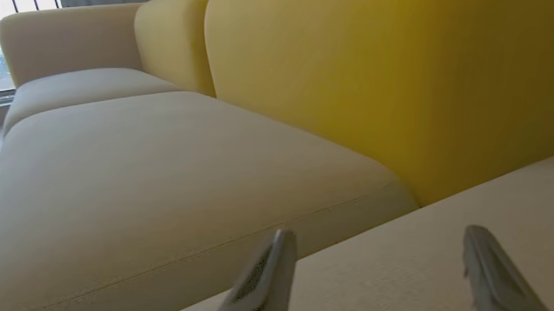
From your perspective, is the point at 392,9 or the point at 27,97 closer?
the point at 392,9

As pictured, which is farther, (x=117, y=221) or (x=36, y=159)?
(x=36, y=159)

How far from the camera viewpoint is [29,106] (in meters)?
1.536

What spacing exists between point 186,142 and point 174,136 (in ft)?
0.182

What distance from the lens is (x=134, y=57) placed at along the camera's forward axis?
2.351 metres

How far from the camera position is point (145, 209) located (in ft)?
1.900

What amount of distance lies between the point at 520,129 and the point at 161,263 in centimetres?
54.7

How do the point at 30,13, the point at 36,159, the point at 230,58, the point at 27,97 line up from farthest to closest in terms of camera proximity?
the point at 30,13 > the point at 27,97 > the point at 230,58 > the point at 36,159

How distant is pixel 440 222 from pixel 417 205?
0.934 feet

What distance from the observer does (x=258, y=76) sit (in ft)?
3.655

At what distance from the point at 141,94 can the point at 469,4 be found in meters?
1.170

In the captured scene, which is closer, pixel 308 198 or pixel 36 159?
pixel 308 198

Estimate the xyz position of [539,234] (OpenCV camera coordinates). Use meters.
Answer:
(0.214, 0.065, 0.311)

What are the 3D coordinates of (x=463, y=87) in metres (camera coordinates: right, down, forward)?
(0.266, -0.100, 0.574)

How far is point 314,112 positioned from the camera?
0.882 m

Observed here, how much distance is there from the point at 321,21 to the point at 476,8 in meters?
0.313

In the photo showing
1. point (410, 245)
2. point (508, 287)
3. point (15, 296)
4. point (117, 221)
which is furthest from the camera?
point (117, 221)

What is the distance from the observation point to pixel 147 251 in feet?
1.694

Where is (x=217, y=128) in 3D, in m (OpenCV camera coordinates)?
(-0.113, -0.055, 0.903)

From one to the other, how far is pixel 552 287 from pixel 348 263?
0.502 feet

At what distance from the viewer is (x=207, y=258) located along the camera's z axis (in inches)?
20.55

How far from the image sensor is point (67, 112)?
1262 mm

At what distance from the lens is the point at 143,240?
1.730 ft
